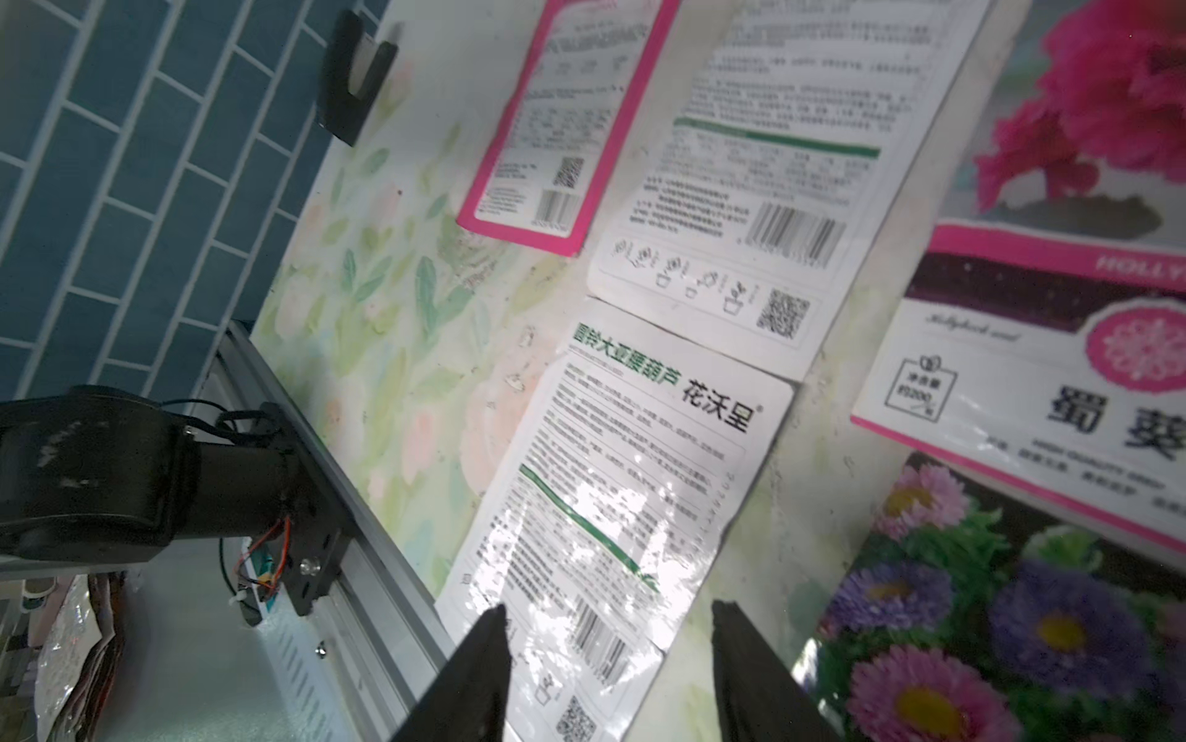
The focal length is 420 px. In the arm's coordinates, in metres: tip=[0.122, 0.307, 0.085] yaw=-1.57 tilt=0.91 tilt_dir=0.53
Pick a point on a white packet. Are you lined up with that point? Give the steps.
White packet: pixel (616, 488)
Going straight down, the gripper lands at: (709, 582)
Error right in the picture ≈ -0.039 m
Error up in the picture ≈ 0.033 m
Picture right, in the arm's axes = (cos(yaw), sin(yaw)) = (cos(-1.57), sin(-1.57)) = (0.001, -1.000)
Picture up, in the arm's axes = (-sin(yaw), cos(yaw)) = (1.000, 0.001)
Move = error right × picture right + error up × picture up = -0.039 × (0.001, -1.000) + 0.033 × (1.000, 0.001) = (0.033, 0.039) m
Target = tip + move = (0.122, 0.307) + (0.033, 0.039) = (0.155, 0.346) m
Length of the move = √(0.033² + 0.039²) = 0.051 m
Lined up (within 0.02 m)? 0.051 ≥ 0.02, so no
